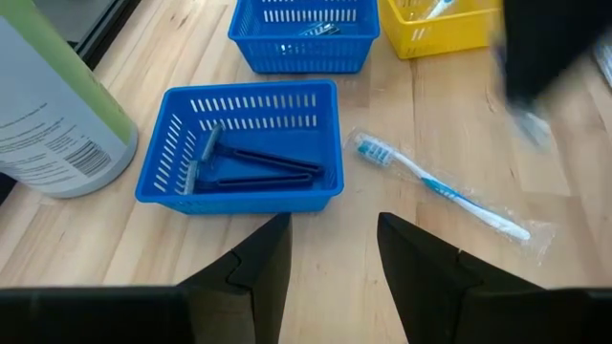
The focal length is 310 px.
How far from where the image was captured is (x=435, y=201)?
0.272 metres

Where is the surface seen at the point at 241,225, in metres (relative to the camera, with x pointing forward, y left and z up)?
(0.270, 0.058, -0.044)

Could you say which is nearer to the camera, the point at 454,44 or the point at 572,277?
the point at 572,277

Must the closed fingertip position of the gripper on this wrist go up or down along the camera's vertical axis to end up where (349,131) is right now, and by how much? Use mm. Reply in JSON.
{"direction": "up", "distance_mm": 63}

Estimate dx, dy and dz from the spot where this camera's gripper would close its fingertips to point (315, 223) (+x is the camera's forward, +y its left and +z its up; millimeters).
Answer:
(158, 4, -22)

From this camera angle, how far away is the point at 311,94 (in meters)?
0.279

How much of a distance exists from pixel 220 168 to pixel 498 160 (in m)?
0.264

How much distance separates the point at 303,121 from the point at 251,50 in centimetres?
9.6

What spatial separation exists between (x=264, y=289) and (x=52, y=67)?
247 mm

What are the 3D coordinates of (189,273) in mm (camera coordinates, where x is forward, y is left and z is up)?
(251, 97, -81)

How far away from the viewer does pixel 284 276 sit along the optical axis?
3.60 inches

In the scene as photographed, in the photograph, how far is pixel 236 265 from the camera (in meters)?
0.069

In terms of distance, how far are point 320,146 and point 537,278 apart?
0.679ft

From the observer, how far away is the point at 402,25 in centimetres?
31.2

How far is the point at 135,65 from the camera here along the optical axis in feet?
1.255

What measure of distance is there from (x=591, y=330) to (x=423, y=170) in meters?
0.256

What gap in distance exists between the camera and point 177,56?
0.386 meters

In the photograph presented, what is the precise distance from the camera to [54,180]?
262 mm

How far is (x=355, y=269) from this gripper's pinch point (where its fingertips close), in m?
0.150

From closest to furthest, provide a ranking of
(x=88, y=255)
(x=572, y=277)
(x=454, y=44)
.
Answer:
(x=572, y=277) → (x=88, y=255) → (x=454, y=44)

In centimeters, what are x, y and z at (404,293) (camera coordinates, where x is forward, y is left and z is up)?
(8.4, -2.6, -3.2)

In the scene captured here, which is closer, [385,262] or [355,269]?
[385,262]

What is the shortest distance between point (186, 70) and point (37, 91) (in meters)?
0.180

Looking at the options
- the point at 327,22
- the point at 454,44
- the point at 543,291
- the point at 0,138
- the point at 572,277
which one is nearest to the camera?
the point at 543,291

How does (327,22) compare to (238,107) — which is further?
(327,22)

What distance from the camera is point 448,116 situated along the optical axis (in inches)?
12.53

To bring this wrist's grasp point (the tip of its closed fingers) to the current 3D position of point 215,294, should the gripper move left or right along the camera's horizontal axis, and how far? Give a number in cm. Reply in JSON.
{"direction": "left", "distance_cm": 2.4}
